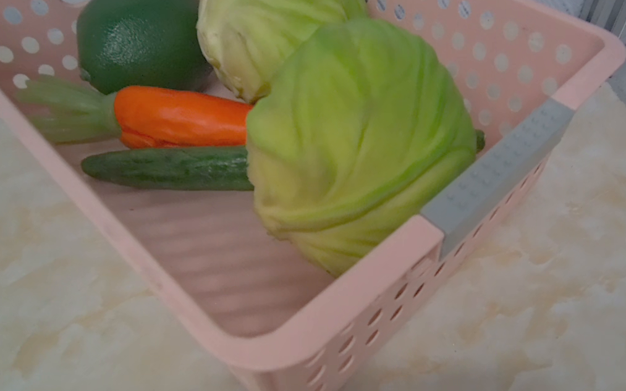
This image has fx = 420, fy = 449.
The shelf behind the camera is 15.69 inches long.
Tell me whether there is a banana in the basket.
No, there is no banana in the basket.
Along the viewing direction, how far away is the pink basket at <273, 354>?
Roughly 90 mm
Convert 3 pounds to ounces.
3 pounds is equal to 48 ounces.
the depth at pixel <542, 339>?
Roughly 168 mm
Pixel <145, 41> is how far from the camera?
Roughly 240 mm
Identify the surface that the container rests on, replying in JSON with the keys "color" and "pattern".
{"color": "cream", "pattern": "marbled"}
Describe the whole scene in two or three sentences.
A pink plastic basket with perforated sides and a grey handle piece sits on a pale marbled surface. Inside are two light green cabbages, an orange carrot with a green top, a long dark green cucumber and a rounded dark green item that looks like an avocado.
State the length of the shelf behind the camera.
The shelf behind the camera is 15.69 inches long.
